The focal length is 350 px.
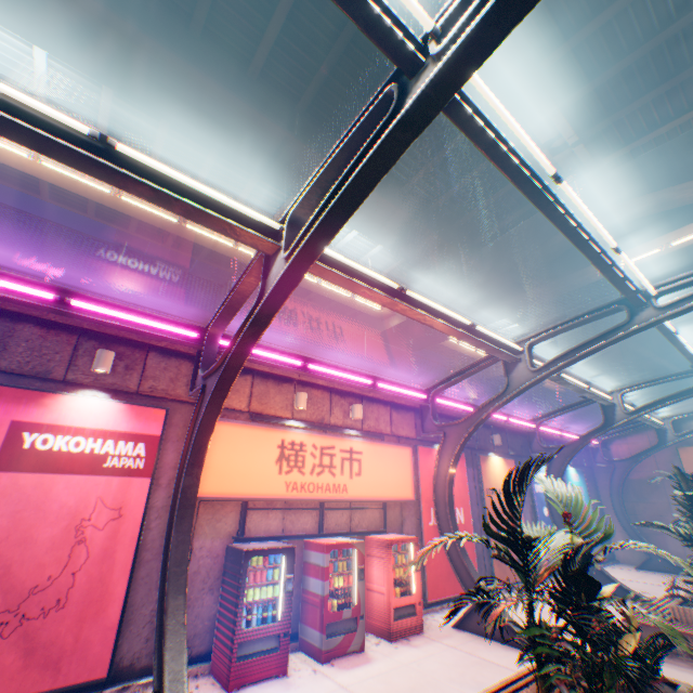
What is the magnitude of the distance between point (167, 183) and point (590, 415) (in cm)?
2486

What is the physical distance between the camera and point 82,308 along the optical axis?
6.09 metres

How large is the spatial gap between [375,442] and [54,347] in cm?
786

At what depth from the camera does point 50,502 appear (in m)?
5.69

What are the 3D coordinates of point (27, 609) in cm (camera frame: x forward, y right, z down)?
(519, -478, 393)

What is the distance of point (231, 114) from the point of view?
10820 millimetres

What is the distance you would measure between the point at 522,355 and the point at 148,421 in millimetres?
8988

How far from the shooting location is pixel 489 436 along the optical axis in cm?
1461

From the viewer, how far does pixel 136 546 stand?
6242 millimetres

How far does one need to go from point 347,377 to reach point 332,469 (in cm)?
243

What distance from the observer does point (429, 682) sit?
6066 millimetres

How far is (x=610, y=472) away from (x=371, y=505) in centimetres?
1603

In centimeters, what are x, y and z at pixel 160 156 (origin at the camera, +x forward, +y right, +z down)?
(1360, -729, -746)

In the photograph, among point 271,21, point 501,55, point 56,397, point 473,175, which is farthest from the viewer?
point 501,55

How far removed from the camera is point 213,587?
6.87 meters

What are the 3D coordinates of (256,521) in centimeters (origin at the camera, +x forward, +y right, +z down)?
(775, -202, 391)

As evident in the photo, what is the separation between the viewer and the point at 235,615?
6102 mm

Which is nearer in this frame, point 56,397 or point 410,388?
point 56,397

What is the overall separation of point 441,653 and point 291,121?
1515 centimetres

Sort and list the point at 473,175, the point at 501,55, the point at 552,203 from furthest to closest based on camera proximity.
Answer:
the point at 501,55 → the point at 473,175 → the point at 552,203

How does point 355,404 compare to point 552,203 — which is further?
point 355,404

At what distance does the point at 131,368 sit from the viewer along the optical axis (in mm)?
7102

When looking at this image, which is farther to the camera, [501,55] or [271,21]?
[501,55]
